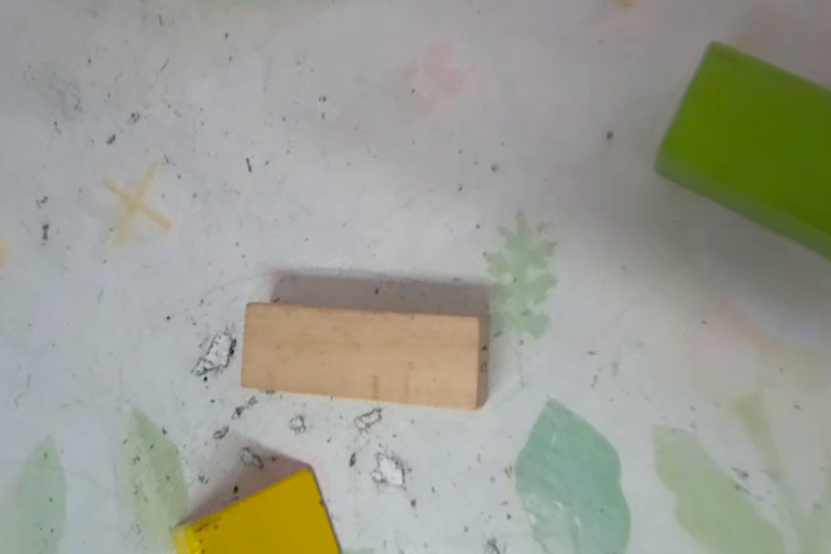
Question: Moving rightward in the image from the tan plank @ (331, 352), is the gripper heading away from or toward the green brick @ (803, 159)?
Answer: Toward.

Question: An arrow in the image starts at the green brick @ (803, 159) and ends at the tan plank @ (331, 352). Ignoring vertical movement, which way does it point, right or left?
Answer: Left.

